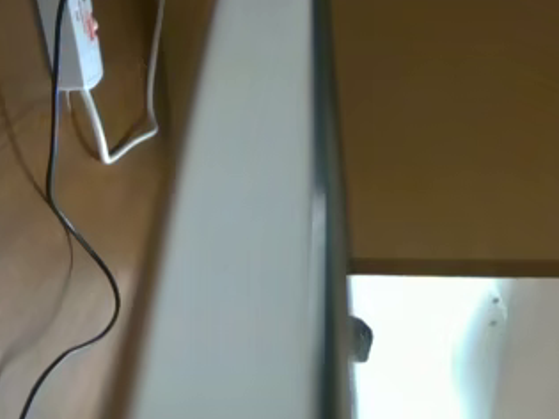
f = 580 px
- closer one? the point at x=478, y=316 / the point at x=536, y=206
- the point at x=536, y=206
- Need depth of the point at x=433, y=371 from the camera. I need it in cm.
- approximately 303.2 cm
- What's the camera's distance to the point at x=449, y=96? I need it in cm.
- approximately 86.1 cm
